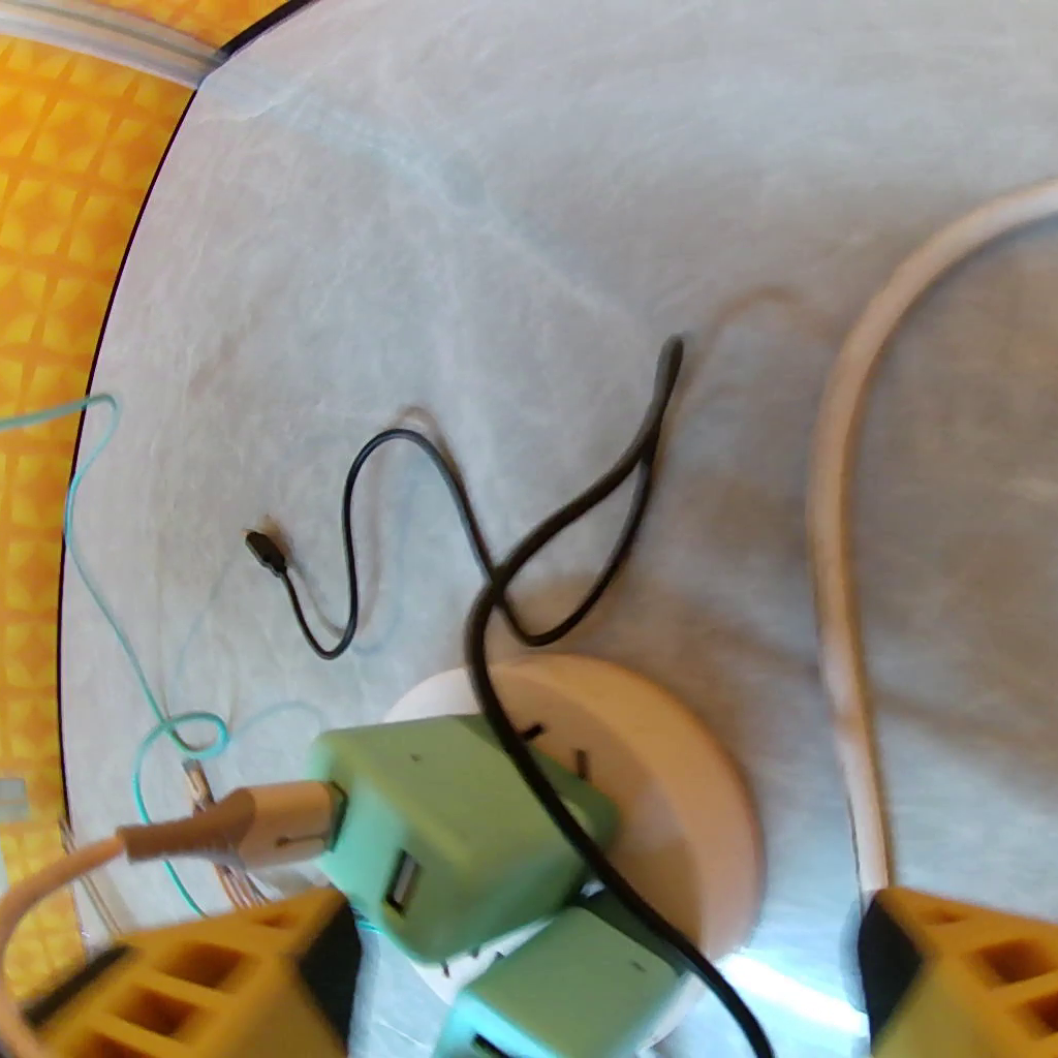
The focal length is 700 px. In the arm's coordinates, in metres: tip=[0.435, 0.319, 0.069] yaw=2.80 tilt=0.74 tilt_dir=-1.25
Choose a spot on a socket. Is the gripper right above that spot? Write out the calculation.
Socket: at (666, 755)
Where the gripper would land: (705, 842)
Offset right in the image ≈ -0.010 m
Offset up in the image ≈ 0.016 m
Image right, in the arm's axes = (cos(yaw), sin(yaw)) = (cos(2.80), sin(2.80)) = (-0.942, 0.335)
Image up, in the arm's axes = (-sin(yaw), cos(yaw)) = (-0.335, -0.942)
Move = offset right × image right + offset up × image up = -0.010 × (-0.942, 0.335) + 0.016 × (-0.335, -0.942) = (0.004, -0.018) m
Goal = tip + move = (0.435, 0.319) + (0.004, -0.018) = (0.439, 0.301) m
Distance to move = √(0.004² + (-0.018)²) = 0.018 m
Lined up (within 0.02 m)? 0.018 < 0.02, so yes
